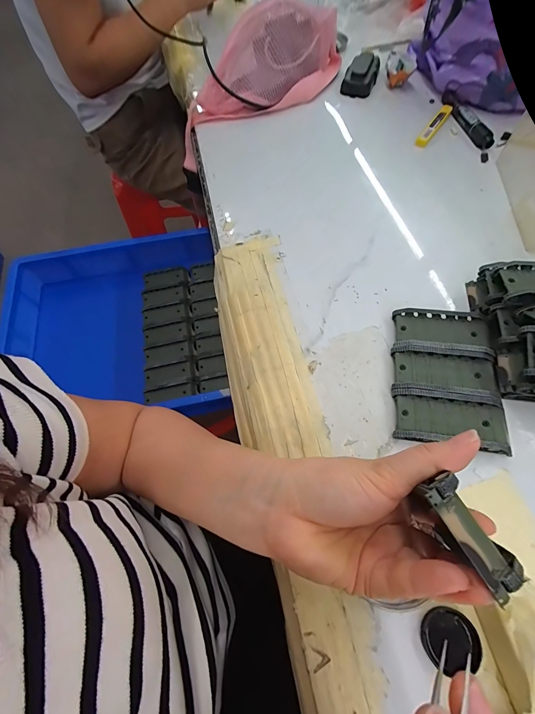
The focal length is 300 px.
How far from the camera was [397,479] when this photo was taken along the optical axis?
0.156m

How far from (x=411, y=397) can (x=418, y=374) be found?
2.3cm

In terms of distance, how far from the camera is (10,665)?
127mm

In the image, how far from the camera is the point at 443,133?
1.471 ft

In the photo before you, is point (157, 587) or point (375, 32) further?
point (375, 32)

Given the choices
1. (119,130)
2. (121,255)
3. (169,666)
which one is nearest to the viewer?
(169,666)

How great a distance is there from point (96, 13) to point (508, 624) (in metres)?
0.925

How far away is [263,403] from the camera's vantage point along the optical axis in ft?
0.899

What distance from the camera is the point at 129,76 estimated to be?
0.643 meters

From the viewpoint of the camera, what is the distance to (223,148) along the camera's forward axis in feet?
1.592

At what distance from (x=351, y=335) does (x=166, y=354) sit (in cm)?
37.6

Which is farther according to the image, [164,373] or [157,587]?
[164,373]

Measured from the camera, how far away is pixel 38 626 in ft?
0.453

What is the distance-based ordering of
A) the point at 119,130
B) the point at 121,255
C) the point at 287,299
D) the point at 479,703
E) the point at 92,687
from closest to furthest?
the point at 479,703 < the point at 92,687 < the point at 287,299 < the point at 121,255 < the point at 119,130

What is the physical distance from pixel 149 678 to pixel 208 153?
23.41 inches

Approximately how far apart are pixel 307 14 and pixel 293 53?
0.063 metres

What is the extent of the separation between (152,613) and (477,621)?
0.707ft

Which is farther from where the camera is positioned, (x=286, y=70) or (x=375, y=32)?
(x=375, y=32)

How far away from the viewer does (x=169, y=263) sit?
2.157ft

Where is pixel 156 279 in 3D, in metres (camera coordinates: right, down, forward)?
(-0.237, -0.163, 0.632)

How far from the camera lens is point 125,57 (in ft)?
1.949

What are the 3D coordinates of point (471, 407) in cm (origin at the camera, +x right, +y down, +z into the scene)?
(17.8, 4.4, 25.7)

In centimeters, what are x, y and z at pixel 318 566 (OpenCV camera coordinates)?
(2.7, 11.2, 15.8)
